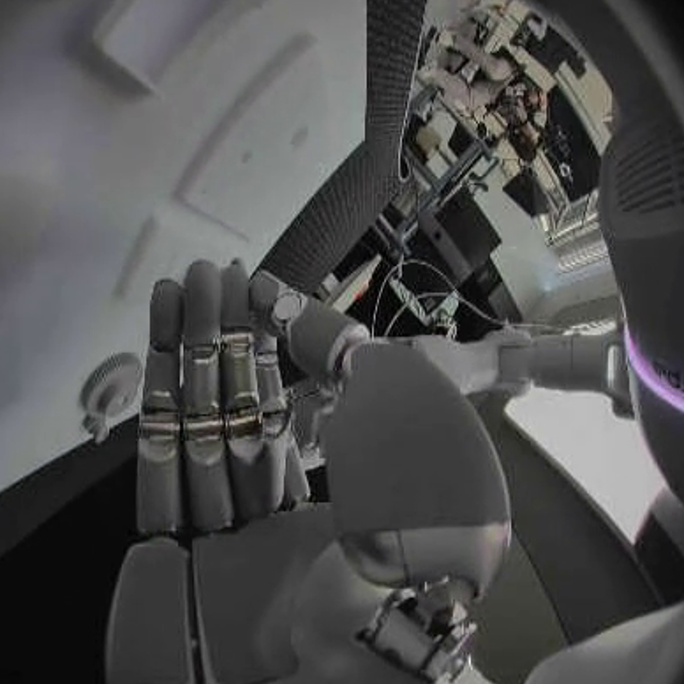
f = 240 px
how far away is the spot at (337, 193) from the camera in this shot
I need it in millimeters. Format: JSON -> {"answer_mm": 322}
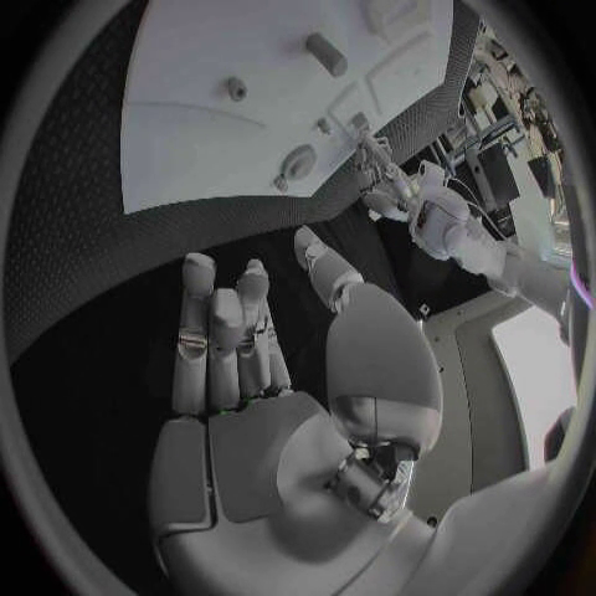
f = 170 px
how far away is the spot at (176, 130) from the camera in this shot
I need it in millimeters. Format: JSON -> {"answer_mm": 94}
